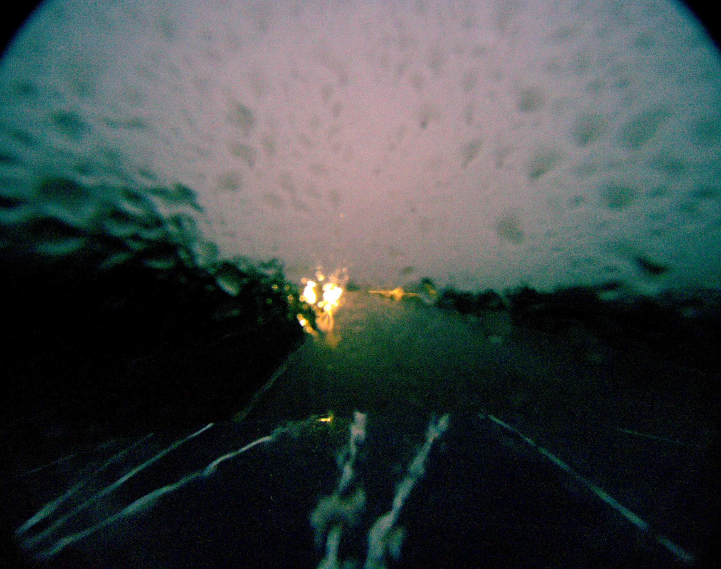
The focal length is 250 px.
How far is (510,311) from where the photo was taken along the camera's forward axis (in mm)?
9485

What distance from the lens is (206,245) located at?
957 cm

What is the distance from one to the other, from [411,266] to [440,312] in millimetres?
11529

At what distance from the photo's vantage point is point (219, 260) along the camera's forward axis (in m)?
12.7

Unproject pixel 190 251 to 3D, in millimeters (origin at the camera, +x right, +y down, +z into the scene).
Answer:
(-5433, -1140, 8003)

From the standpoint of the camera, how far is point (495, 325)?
933 centimetres

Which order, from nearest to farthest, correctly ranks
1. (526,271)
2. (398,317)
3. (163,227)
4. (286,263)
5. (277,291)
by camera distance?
(526,271), (163,227), (398,317), (277,291), (286,263)

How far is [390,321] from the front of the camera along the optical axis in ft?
36.6

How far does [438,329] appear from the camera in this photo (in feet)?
29.4

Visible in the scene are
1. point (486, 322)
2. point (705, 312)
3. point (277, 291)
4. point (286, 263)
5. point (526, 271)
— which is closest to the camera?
point (526, 271)

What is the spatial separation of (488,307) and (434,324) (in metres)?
2.77

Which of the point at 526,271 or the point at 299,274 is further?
the point at 299,274

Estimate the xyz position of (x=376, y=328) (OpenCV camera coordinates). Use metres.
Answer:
(0.53, 1.53, 9.47)

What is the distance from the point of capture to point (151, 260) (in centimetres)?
582

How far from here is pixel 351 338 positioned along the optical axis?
7642 mm

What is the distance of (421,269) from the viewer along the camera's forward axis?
2986mm

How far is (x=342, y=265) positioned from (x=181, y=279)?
6613mm

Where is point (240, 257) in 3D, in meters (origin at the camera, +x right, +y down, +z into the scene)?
(-6.36, -1.54, 13.26)

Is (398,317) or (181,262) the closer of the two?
(181,262)

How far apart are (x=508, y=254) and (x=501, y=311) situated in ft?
28.0

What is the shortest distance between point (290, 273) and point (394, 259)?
103 ft

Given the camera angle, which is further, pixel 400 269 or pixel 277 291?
pixel 277 291

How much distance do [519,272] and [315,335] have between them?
7382 millimetres
